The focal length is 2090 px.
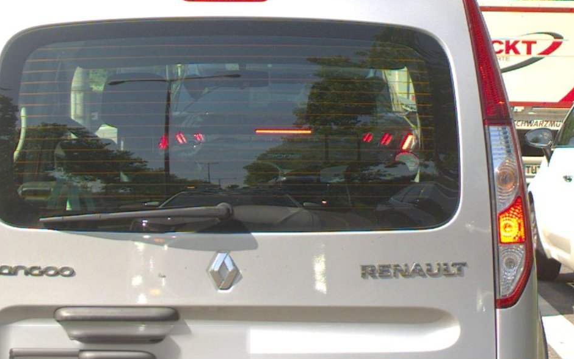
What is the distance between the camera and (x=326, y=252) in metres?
5.31

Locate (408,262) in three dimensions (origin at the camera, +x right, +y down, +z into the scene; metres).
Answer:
(0.31, 0.21, 5.38)

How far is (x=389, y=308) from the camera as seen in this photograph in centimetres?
539

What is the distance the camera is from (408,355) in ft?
17.7

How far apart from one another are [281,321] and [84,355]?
528 mm

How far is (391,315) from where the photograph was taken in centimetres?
537

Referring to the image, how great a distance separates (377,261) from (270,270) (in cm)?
27

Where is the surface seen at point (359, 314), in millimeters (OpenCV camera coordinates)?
(184, 343, 5359)

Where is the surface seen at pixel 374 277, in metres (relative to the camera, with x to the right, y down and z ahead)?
(0.22, 0.25, 5.39)

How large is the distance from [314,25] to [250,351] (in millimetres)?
849

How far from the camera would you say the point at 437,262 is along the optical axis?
213 inches

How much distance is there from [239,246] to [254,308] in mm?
159

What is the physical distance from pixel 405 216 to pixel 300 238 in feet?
0.91

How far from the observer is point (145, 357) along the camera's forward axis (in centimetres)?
550

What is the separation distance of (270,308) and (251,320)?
0.06 m

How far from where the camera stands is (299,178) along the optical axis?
5.42m

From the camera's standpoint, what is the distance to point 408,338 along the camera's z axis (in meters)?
5.41

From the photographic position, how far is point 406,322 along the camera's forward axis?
17.6ft
